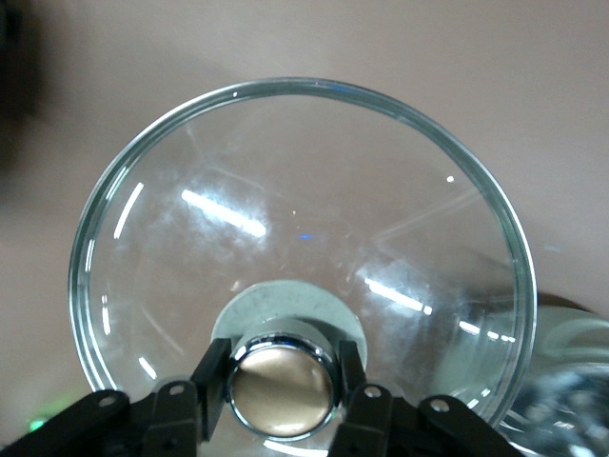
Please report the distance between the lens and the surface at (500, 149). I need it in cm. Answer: 41.5 cm
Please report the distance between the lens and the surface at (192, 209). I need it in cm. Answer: 21.3 cm
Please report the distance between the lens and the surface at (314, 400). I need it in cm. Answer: 13.4 cm
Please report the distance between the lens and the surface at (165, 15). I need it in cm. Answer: 44.2 cm
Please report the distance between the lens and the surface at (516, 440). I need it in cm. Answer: 35.8 cm
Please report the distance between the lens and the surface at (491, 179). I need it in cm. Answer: 17.5 cm
